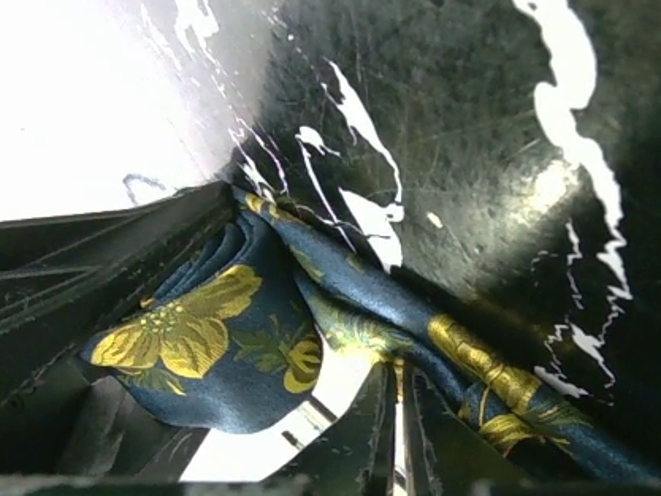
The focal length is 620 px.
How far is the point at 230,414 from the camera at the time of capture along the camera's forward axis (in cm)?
15.3

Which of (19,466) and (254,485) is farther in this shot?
(19,466)

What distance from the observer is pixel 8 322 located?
0.479 ft

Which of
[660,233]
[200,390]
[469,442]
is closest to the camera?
[660,233]

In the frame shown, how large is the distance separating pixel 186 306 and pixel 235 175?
0.125 feet

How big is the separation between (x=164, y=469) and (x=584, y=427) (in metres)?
0.12

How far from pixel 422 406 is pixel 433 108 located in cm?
5.7

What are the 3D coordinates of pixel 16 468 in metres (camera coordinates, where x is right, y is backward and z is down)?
(-0.083, -0.172, 0.059)

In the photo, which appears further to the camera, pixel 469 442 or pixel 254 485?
pixel 469 442

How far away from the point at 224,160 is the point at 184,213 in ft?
0.06

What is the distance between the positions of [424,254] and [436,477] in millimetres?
40

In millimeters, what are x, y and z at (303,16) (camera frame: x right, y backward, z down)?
(-3, -84, -30)

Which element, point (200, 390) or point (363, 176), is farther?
point (200, 390)

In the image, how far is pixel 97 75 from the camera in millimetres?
213

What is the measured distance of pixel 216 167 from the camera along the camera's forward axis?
175 millimetres

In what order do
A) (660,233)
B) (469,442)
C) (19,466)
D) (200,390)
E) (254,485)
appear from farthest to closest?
(19,466) → (200,390) → (469,442) → (660,233) → (254,485)

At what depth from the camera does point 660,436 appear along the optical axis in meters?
0.08

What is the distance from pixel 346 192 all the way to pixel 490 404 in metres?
0.05

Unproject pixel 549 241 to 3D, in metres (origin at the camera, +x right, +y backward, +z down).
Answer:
(0.026, -0.073, -0.001)

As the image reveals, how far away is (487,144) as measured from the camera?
0.229 ft

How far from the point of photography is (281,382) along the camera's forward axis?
15.4cm

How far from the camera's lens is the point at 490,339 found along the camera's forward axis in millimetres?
107

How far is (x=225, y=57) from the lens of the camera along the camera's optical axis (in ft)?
0.38
